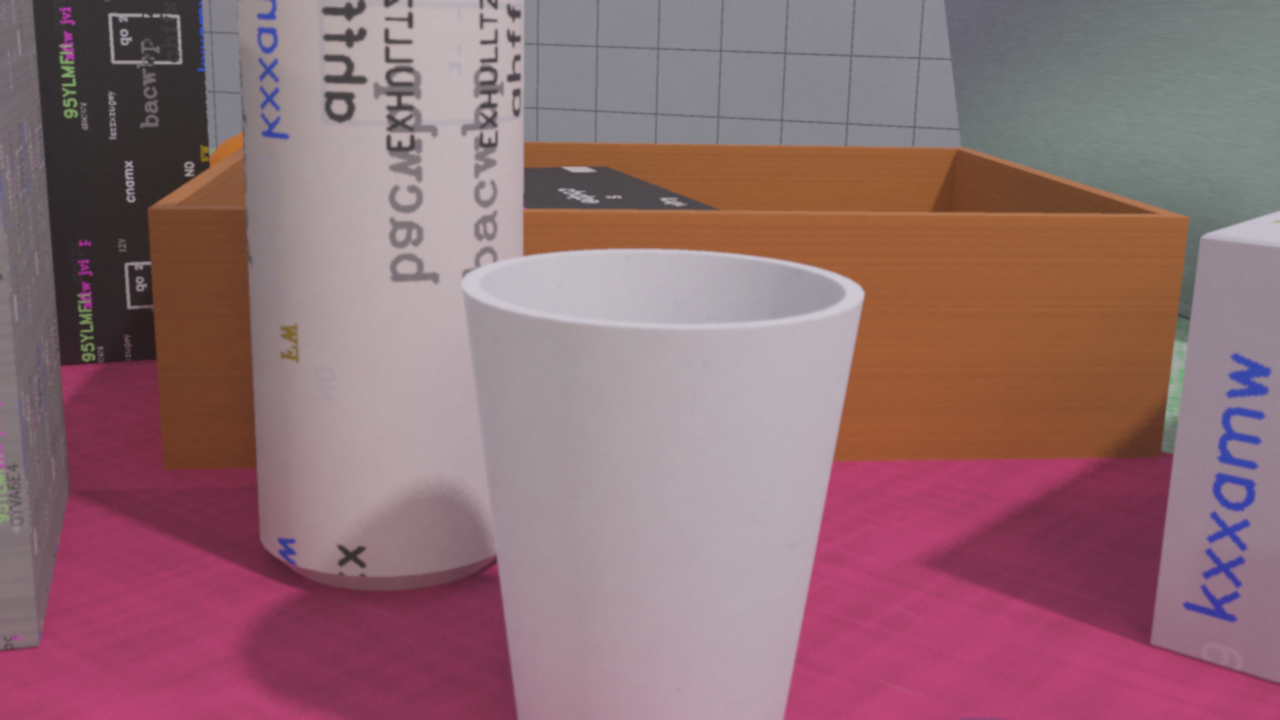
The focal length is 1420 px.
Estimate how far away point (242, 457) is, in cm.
41.0
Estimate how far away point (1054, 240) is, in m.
0.421
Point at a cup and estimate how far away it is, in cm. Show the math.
Location: (657, 472)
Edge pixels: (488, 484), (827, 484)
Apparent span = 827 - 488 = 339 px
Actual span: about 5.7 cm
Distance = focal length * actual span / apparent span = 1420 * 5.7 / 339 = 23.9 cm
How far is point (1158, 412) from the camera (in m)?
0.438
